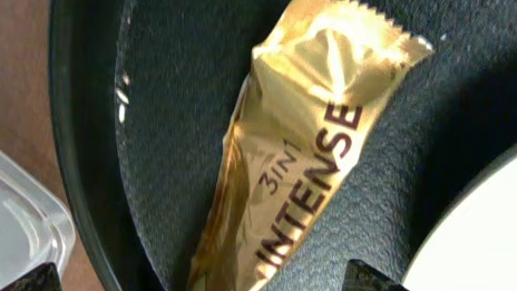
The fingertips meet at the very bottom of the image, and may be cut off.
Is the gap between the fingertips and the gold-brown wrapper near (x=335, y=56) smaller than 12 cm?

Yep.

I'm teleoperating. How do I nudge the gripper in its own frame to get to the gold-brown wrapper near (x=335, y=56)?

Right by 3.4 cm / up by 5.4 cm / forward by 2.3 cm.

